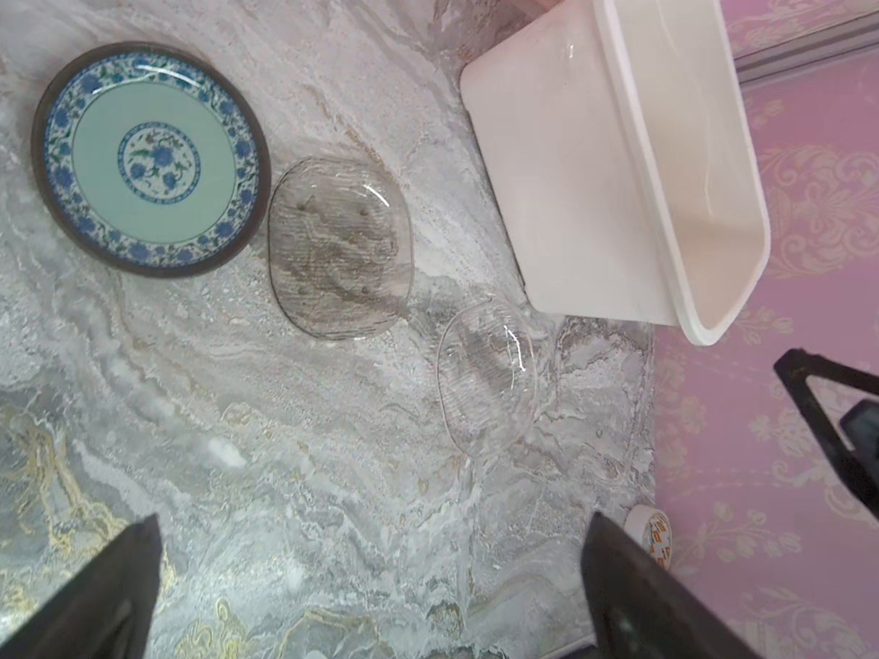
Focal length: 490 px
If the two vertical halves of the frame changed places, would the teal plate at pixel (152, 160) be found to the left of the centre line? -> No
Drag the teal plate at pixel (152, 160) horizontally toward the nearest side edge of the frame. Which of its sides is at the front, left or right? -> Left
